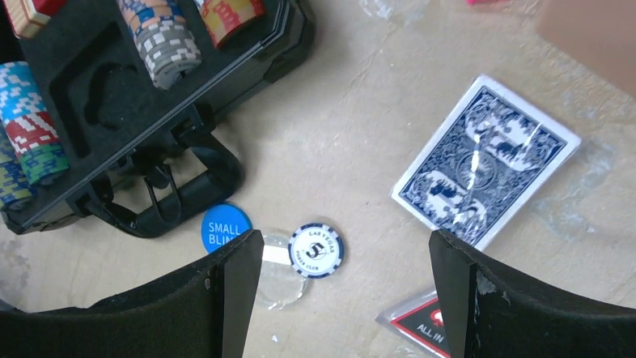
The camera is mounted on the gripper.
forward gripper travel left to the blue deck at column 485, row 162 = 6.1 centimeters
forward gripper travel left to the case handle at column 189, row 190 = 9.5 centimeters
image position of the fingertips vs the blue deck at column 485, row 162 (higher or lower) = lower
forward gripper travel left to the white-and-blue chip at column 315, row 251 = 4.8 centimeters
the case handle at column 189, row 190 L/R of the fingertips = left
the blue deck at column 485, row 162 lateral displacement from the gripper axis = 8.0 centimeters right
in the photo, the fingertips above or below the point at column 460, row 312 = above
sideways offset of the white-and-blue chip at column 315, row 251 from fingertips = 2.3 centimeters left
